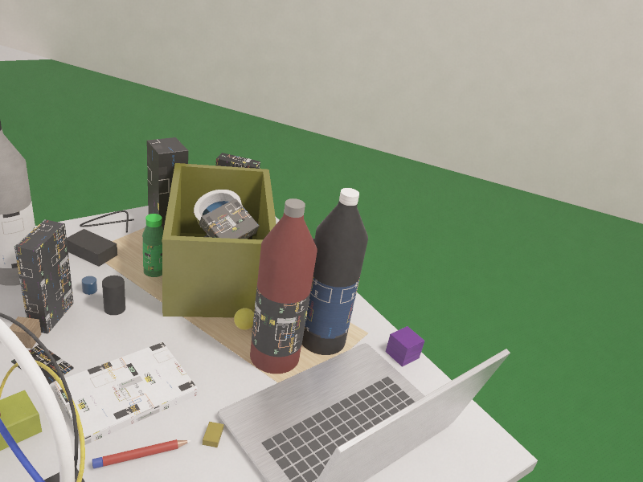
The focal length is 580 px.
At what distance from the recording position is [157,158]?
1.213m

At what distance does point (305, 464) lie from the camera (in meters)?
0.836

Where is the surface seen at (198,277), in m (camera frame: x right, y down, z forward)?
(-0.221, 0.066, 1.039)

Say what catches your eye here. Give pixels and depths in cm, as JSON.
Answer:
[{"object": "box", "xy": [92, 247], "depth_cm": 117.2}, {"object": "marker", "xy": [137, 453], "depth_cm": 81.4}, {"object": "block", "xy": [213, 435], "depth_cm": 85.7}, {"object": "cylinder", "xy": [89, 285], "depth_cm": 108.7}]

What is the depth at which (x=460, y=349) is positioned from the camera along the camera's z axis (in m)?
2.533

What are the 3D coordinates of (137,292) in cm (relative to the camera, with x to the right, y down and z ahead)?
(-35.7, 10.0, 112.3)

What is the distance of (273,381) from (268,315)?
0.129 meters

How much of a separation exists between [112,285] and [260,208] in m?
0.371

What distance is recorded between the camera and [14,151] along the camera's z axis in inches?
39.05

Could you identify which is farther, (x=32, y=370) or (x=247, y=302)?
(x=247, y=302)

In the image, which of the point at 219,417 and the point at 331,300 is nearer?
the point at 219,417

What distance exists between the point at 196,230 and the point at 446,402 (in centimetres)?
73.5

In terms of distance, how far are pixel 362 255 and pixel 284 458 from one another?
0.337 metres

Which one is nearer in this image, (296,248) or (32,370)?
(32,370)

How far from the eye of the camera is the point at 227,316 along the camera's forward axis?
1098 mm

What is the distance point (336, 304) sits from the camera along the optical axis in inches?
38.91

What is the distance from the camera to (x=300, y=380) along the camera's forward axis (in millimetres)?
974

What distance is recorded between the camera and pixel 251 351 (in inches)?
39.64
